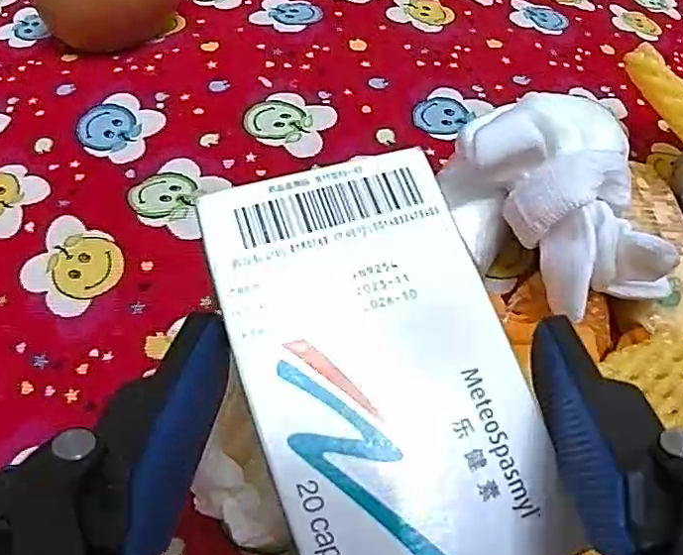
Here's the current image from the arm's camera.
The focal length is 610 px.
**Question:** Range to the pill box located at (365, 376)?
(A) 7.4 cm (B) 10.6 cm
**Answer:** B

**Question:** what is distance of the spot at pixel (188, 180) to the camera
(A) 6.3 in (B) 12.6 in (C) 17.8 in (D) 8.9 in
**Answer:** D

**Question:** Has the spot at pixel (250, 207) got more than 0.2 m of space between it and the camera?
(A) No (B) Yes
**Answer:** A

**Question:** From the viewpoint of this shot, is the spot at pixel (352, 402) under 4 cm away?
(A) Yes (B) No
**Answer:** B

